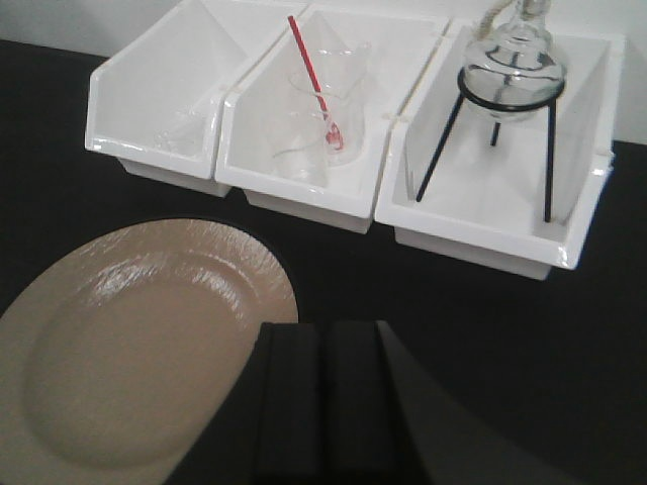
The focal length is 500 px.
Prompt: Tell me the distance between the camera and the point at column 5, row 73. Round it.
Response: The camera is 76 cm from the point at column 5, row 73.

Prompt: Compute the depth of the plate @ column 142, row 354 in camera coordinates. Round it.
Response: 36 cm or so.

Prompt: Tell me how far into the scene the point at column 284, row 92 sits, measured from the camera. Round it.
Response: Its depth is about 51 cm.

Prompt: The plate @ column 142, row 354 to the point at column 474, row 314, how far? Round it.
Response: About 26 cm apart.

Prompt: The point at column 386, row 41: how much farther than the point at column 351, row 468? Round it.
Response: By about 47 cm.

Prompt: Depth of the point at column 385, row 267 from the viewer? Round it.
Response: The depth is 45 cm.

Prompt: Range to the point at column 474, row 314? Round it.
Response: Estimated at 41 cm.

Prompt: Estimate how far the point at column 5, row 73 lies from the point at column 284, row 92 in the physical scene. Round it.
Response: I get 52 cm.

